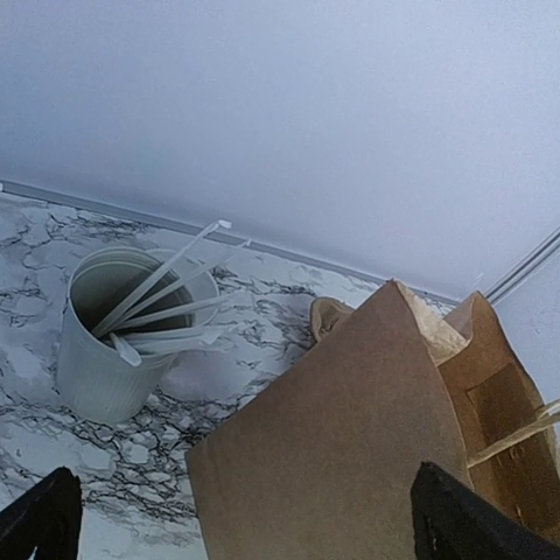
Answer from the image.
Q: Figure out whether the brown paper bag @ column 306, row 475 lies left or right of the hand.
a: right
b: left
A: a
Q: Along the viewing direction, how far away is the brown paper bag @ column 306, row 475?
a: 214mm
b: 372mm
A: a
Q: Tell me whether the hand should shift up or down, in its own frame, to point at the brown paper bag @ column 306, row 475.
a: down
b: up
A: a
